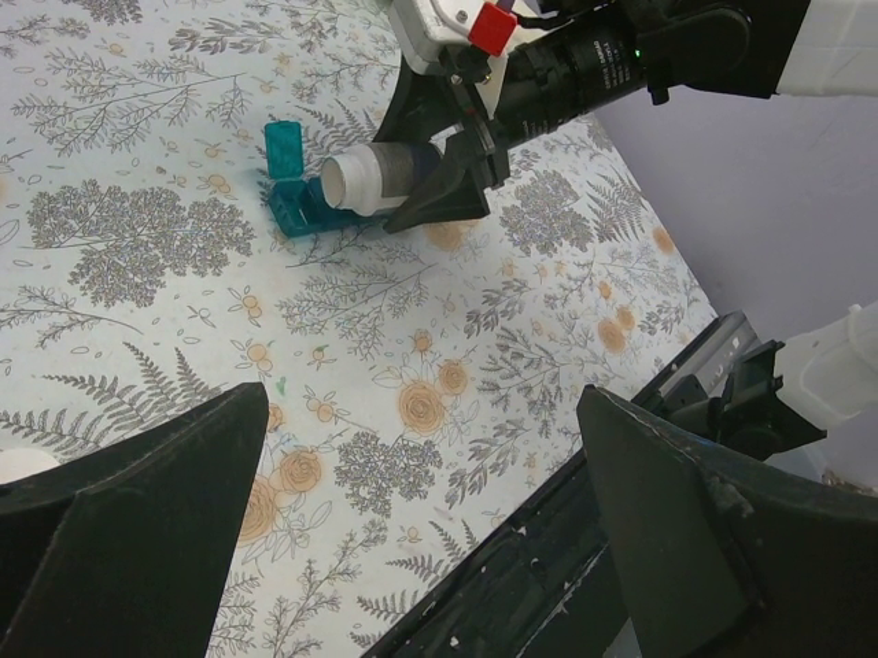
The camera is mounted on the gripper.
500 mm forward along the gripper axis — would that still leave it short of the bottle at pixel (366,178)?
no
